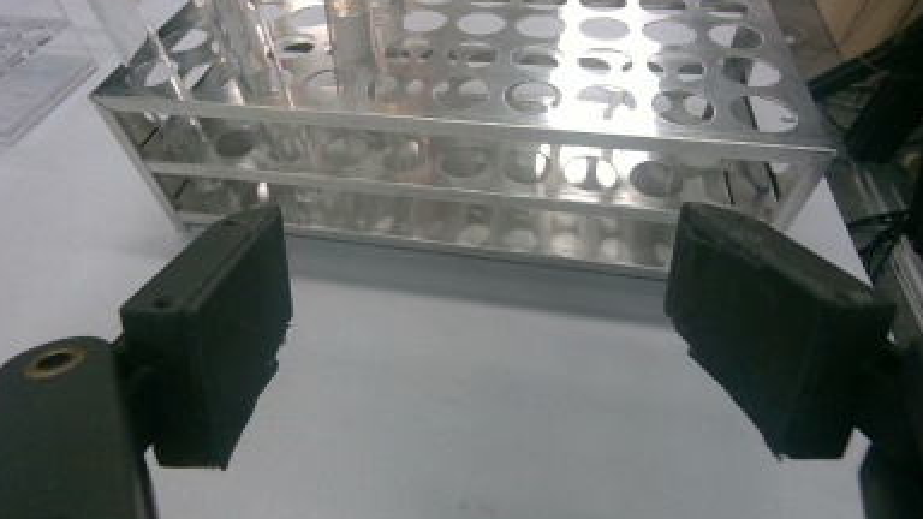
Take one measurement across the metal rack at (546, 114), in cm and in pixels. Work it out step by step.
Physical size ~ 24.3 cm
Opposite edges: (96, 106), (831, 142)
Size in pixels = sqrt((831 - 96)**2 + (142 - 106)**2) = 736 px
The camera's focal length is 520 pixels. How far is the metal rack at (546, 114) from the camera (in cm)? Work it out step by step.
Distance = focal length * physical size / size in pixels = 520 * 24.3 / 736 = 17.2 cm
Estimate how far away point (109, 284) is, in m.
0.22
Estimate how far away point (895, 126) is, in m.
1.21
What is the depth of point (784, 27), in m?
1.67
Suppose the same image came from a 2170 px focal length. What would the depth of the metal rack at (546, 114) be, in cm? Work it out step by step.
Distance = focal length * physical size / size in pixels = 2170 * 24.3 / 736 = 71.6 cm
